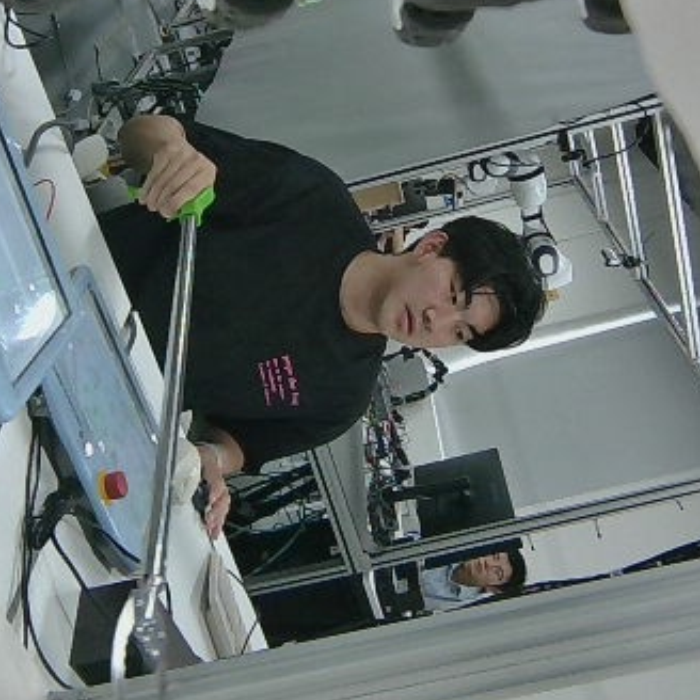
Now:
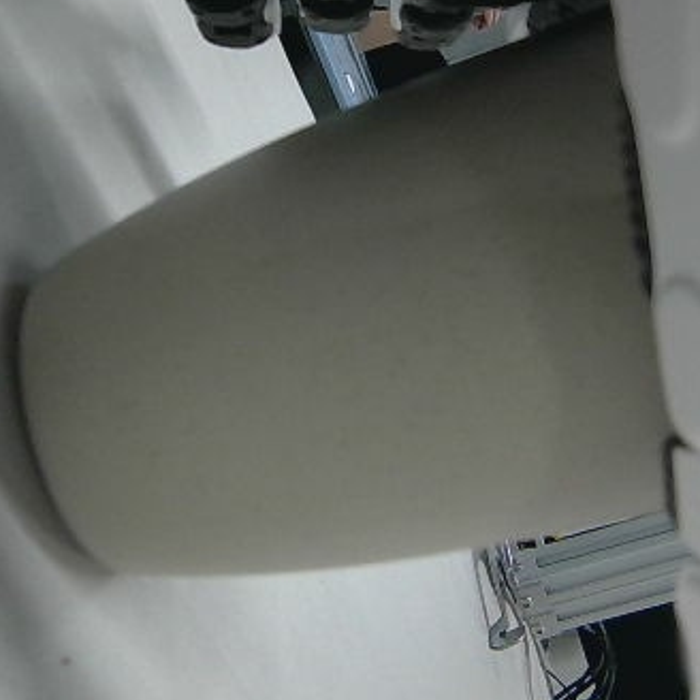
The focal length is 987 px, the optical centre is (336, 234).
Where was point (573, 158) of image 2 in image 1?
out of view
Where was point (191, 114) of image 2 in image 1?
out of view
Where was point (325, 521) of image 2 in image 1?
out of view
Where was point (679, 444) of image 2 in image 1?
on the gripper
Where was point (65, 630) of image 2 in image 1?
out of view
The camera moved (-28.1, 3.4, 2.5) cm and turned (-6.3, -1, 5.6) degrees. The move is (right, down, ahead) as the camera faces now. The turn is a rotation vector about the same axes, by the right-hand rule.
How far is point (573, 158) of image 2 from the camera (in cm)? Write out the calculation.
Match in image 1: out of view, so can't triangulate
Estimated depth ~ 10.6 cm
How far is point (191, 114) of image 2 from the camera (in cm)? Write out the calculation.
Match in image 1: out of view, so can't triangulate
Estimated depth ~ 31.3 cm
